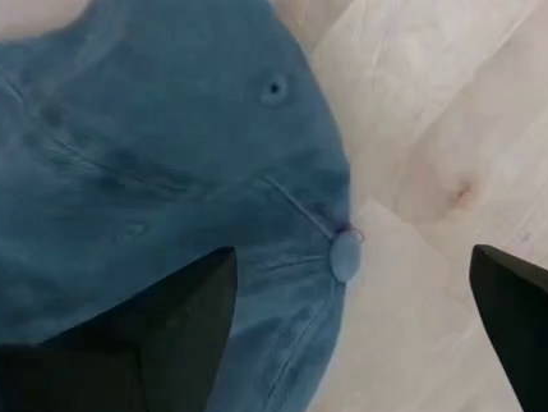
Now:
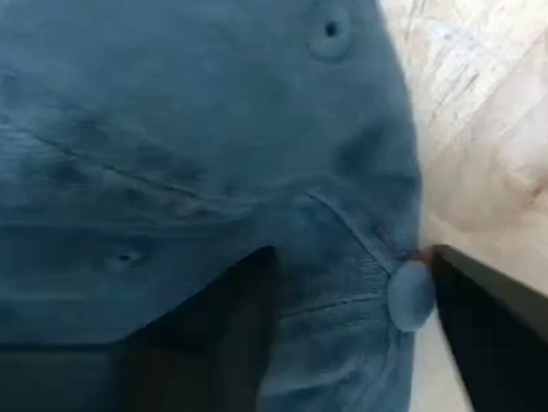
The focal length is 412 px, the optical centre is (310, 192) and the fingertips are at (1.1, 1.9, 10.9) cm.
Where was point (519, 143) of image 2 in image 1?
[448, 161]
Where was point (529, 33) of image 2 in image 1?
[457, 86]
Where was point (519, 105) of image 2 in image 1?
[449, 134]
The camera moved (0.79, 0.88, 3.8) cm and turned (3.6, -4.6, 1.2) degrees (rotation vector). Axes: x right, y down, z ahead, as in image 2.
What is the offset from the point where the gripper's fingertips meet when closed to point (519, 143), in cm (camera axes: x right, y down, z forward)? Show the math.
Same point in image 1: (448, 161)
Lens distortion: small
Without the rotation = (448, 161) rotated by (-3.6, 4.6, -1.2) degrees = (485, 183)
Disparity in y = 183 - 143 = 40 px
Pixels from centre = 183 - 192 = -9 px
Depth = (focal length * move down - pixels from centre * move ahead) / disparity = (412 * 0.88 - (-9) * 3.8) / 40 = (362.56 - (-34.2)) / 40 = 396.76 / 40 = 9.9 cm
Right of the camera = (x - centre x) * depth / focal length = (519 - 310) * 9.9 / 412 = 5.0 cm
Down from the camera = (y - centre y) * depth / focal length = (143 - 192) * 9.9 / 412 = -1.2 cm
Offset = (right, down, depth) - fingertips = (5.0, -1.2, 9.9) - (1.1, 1.9, 10.9) = (3.9, -3.1, -1.0) cm
Between the fingers? no
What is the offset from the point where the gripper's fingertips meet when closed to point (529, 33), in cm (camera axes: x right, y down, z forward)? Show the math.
Same point in image 1: (457, 86)
Lens distortion: small
Without the rotation = (457, 86) rotated by (-3.6, 4.6, -1.2) degrees = (491, 107)
Disparity in y = 107 - 33 = 74 px
Pixels from centre = 107 - 192 = -85 px
Depth = (focal length * move down - pixels from centre * move ahead) / disparity = (412 * 0.88 - (-85) * 3.8) / 74 = (362.56 - (-323)) / 74 = 685.56 / 74 = 9.3 cm
Right of the camera = (x - centre x) * depth / focal length = (529 - 310) * 9.3 / 412 = 4.9 cm
Down from the camera = (y - centre y) * depth / focal length = (33 - 192) * 9.3 / 412 = -3.6 cm
Offset = (right, down, depth) - fingertips = (4.9, -3.6, 9.3) - (1.1, 1.9, 10.9) = (3.8, -5.5, -1.6) cm
Between the fingers? no
